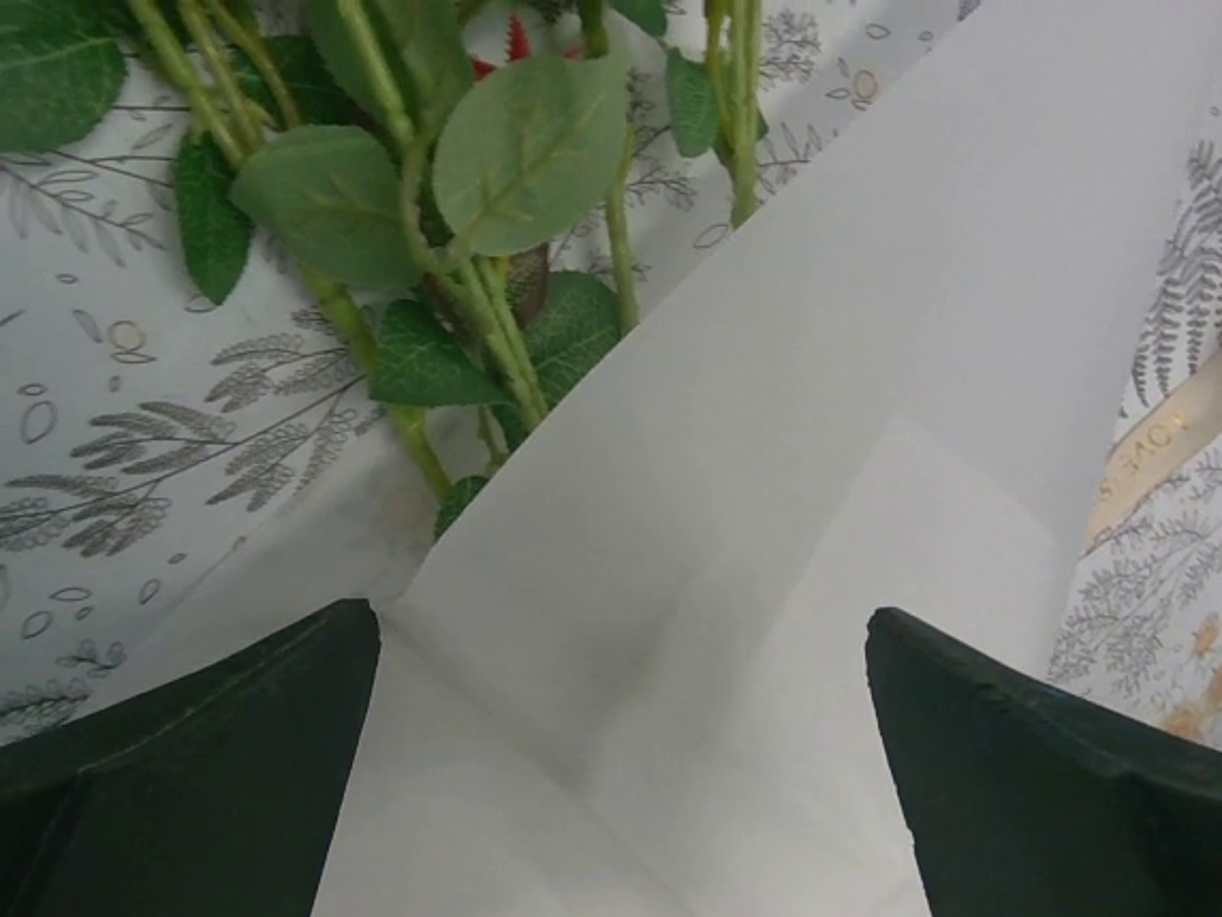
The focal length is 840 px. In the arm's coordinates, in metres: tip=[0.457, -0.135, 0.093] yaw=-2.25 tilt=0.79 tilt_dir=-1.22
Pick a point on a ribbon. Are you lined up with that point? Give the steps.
Ribbon: at (1201, 407)
Spot straight below the gripper: (488, 535)
Offset right in the image: about 0.300 m
Offset up in the image: about 0.023 m
Image right, in the arm's axes = (cos(yaw), sin(yaw)) = (cos(-2.25), sin(-2.25)) = (-0.628, -0.778)
Image up, in the arm's axes = (-sin(yaw), cos(yaw)) = (0.778, -0.628)
Move = offset right * image right + offset up * image up = 0.300 * (-0.628, -0.778) + 0.023 * (0.778, -0.628) = (-0.171, -0.248) m
Target = tip + move = (0.457, -0.135) + (-0.171, -0.248) = (0.286, -0.383) m
Distance to move = sqrt((-0.171)^2 + (-0.248)^2) = 0.301 m
Lined up (within 0.02 m)? 0.301 >= 0.02, so no
